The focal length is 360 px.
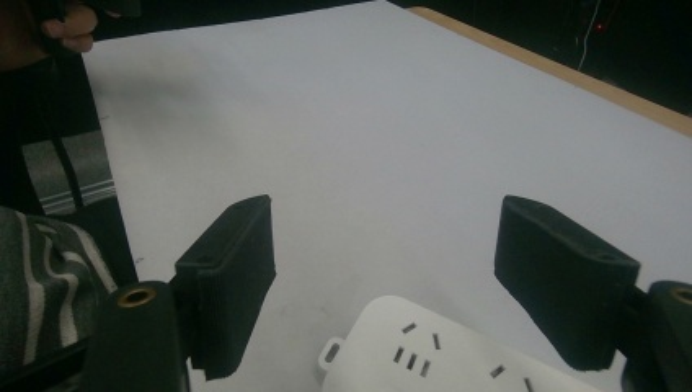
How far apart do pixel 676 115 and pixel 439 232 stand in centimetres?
39.5

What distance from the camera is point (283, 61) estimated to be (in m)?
0.458

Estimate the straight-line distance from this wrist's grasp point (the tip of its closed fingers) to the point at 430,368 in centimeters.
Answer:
8.6

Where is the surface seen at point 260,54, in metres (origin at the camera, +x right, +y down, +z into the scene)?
(-0.113, -0.187, 0.469)

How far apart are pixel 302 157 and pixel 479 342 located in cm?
20.5

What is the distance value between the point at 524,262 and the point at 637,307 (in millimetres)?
25

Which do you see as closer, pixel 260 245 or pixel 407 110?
pixel 260 245

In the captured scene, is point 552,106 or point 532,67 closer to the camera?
point 552,106

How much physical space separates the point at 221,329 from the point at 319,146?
0.881 ft

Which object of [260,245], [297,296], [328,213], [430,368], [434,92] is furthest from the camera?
[434,92]

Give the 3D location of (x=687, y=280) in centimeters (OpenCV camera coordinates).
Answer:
(22.8, 5.6, 23.5)

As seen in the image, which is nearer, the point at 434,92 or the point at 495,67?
the point at 434,92

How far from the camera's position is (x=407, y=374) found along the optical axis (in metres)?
0.153

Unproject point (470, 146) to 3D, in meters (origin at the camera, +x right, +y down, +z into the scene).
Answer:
(0.119, -0.047, 0.338)

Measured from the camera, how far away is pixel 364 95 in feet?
1.316

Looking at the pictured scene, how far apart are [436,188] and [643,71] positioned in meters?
2.069

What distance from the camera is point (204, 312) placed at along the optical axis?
65 millimetres

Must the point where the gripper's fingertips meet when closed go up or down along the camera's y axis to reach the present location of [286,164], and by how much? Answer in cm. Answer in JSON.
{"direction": "up", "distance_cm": 3.4}

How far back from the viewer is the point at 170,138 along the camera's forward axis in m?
0.324

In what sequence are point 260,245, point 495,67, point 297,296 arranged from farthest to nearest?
point 495,67, point 297,296, point 260,245

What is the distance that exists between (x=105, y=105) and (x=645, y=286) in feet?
1.587

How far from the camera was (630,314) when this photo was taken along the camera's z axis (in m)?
0.065

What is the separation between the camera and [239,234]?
77mm

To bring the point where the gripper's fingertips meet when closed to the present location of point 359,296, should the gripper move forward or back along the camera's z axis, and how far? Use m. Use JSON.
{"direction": "forward", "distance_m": 0.102}

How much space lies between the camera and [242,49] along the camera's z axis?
1.566 feet

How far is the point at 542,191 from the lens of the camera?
0.295 metres

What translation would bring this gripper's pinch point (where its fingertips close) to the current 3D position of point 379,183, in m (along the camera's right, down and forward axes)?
(0.019, -0.016, 0.179)
